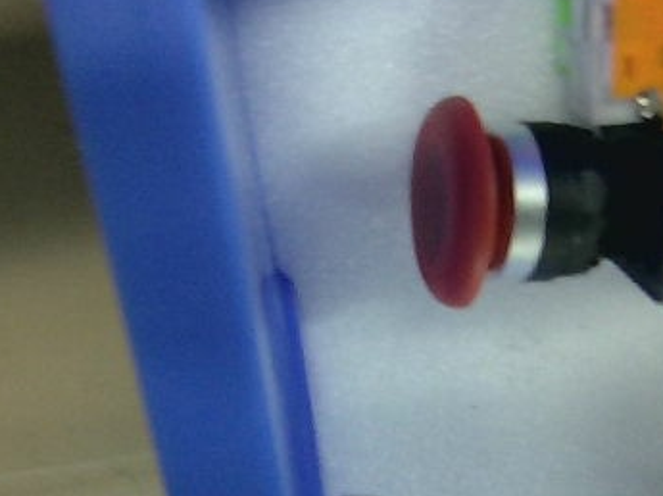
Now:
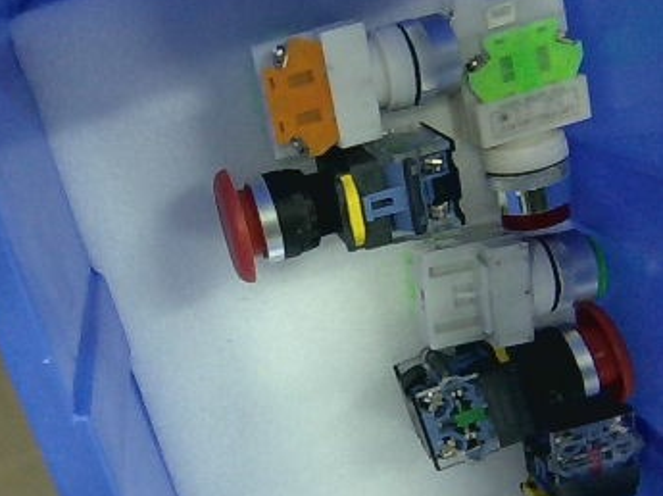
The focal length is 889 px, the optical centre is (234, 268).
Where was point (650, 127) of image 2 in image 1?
out of view
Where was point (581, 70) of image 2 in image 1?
out of view
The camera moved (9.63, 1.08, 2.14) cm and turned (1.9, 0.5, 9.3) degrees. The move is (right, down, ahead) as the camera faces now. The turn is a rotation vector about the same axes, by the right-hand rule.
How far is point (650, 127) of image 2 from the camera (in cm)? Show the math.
In image 1: out of view, so can't triangulate
Estimated depth ≈ 26.0 cm
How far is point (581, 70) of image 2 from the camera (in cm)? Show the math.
In image 1: out of view, so can't triangulate
Estimated depth ≈ 28.9 cm
